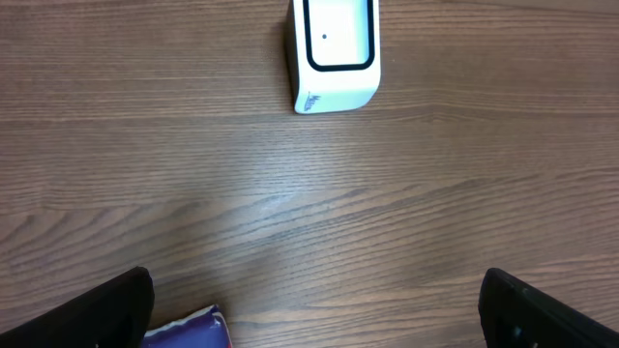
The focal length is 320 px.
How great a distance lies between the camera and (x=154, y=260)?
310 mm

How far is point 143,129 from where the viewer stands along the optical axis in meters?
0.326

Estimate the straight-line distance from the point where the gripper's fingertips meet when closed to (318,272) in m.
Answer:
0.262

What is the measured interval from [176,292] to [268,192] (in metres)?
0.135

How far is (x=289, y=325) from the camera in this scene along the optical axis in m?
0.331

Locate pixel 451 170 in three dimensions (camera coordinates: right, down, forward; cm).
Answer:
(18.2, -0.6, 40.7)

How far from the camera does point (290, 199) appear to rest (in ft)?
1.154

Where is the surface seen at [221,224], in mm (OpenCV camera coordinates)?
(-93, 52, 330)

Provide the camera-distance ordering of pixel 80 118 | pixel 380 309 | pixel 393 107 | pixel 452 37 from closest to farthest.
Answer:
pixel 80 118
pixel 380 309
pixel 393 107
pixel 452 37

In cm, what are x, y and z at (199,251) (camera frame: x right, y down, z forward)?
(-11.4, 7.9, 32.1)

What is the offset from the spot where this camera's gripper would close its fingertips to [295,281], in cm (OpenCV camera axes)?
(-1.6, 8.2, 24.4)

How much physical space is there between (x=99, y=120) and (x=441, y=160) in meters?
0.397

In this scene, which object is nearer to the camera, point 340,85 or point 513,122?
point 340,85

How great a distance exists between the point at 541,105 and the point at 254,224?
449 millimetres

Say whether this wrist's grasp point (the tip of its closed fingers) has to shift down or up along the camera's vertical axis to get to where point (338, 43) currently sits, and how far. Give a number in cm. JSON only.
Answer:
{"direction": "up", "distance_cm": 16.4}

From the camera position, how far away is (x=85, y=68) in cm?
32.2

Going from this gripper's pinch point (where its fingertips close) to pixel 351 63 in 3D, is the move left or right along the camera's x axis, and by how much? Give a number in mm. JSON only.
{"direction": "right", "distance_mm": 42}

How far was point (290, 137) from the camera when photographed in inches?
14.28

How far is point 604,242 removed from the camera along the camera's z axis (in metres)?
0.451

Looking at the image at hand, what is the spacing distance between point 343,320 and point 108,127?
32.2cm

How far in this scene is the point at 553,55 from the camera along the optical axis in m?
0.484

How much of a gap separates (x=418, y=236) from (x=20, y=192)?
417 mm

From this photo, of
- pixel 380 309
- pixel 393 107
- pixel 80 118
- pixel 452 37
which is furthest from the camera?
pixel 452 37

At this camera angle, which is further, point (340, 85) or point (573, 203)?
point (573, 203)

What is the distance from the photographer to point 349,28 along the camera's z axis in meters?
0.313

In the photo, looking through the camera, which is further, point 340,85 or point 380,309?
point 380,309

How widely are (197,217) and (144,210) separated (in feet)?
0.170
